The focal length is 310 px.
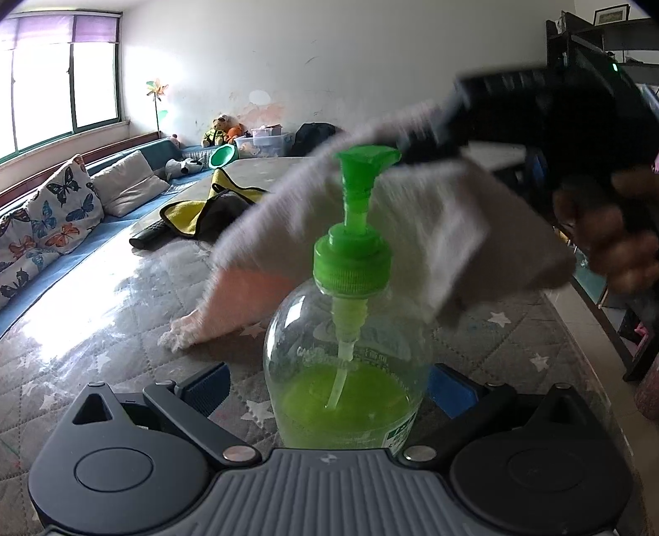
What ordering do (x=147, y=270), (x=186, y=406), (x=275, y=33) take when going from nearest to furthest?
(x=186, y=406)
(x=147, y=270)
(x=275, y=33)

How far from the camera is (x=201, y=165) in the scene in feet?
8.120

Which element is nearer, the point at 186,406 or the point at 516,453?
the point at 516,453

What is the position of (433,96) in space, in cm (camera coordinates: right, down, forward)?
(87.1, -147.7, 224.8)

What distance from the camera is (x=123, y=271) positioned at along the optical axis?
1.261ft

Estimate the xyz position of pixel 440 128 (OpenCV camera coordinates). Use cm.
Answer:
(5.1, -6.6, 12.8)

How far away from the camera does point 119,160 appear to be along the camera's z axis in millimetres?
1868

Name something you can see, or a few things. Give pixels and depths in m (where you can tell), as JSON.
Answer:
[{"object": "black handle", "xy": [148, 238], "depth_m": 0.458}, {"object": "star-patterned tablecloth", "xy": [100, 351], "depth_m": 0.243}, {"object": "clear pump bottle", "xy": [350, 371]}, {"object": "towel", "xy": [433, 229], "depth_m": 0.136}]

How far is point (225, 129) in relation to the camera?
2.598m

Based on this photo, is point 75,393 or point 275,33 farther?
point 275,33

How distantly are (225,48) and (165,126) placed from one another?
1014 millimetres

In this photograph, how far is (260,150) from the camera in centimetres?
243.9

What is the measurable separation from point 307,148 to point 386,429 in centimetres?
259.3

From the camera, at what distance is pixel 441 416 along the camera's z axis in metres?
0.196

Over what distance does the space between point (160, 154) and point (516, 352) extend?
295.4 cm

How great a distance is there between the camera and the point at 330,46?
7.068 ft

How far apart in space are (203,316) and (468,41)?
2904 millimetres

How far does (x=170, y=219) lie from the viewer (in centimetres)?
49.6
